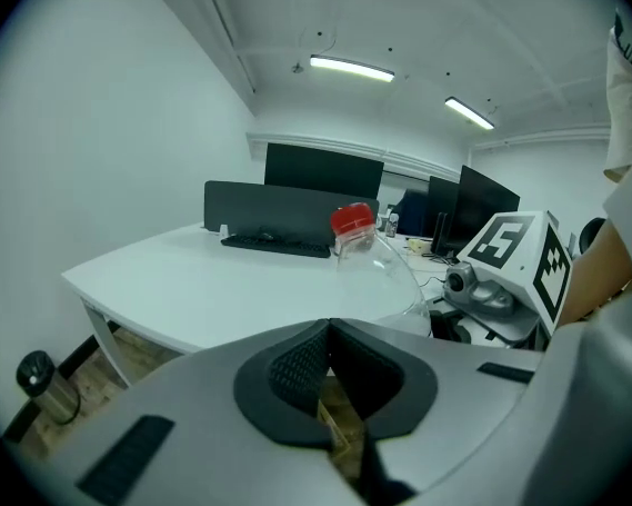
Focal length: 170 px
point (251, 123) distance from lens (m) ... 2.58
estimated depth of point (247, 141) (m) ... 2.60
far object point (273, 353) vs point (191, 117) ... point (191, 117)
